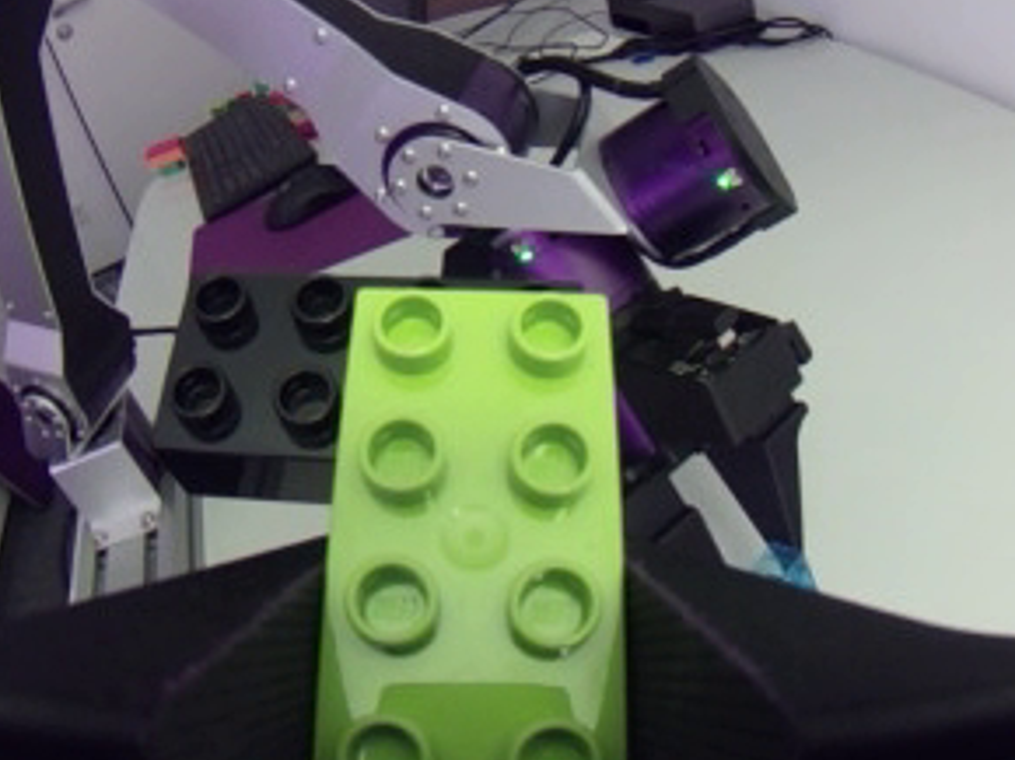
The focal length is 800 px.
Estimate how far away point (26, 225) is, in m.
0.396
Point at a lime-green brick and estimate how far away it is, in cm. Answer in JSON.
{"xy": [474, 499], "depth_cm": 9.3}
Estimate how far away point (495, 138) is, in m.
0.272
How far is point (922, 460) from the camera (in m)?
0.407
